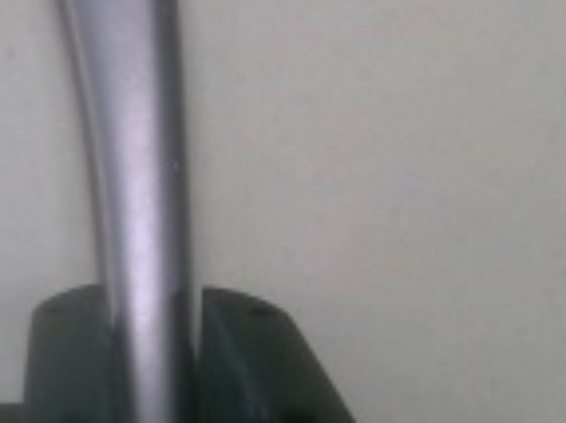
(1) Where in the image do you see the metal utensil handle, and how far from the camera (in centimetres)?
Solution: column 128, row 132, 10.5 centimeters
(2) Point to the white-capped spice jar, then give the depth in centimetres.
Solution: I'd need a view that shows the white-capped spice jar, and this one doesn't.
